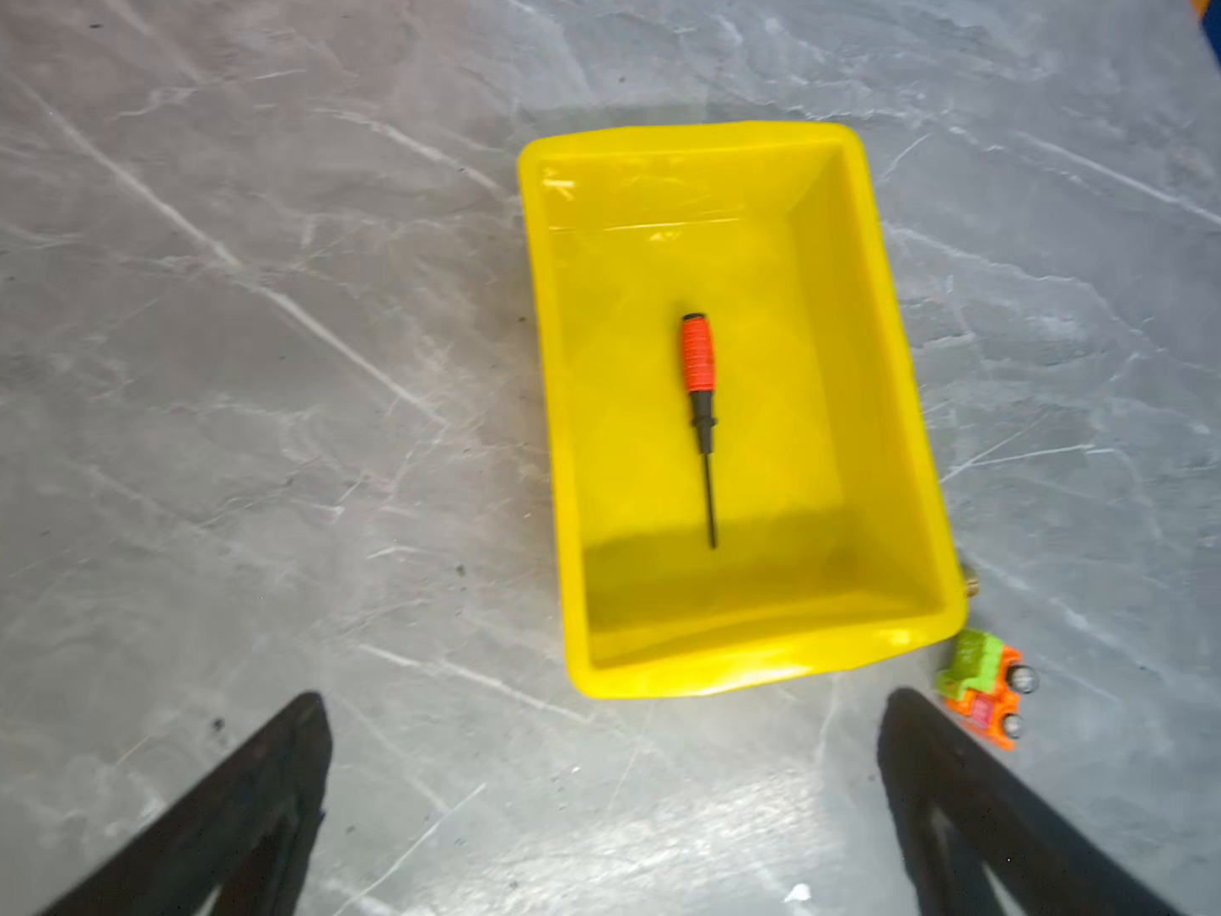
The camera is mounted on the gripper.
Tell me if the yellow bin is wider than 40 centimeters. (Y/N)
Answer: N
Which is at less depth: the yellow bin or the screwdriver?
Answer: the yellow bin
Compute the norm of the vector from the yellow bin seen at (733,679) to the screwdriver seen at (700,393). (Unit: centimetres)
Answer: 14.4 centimeters
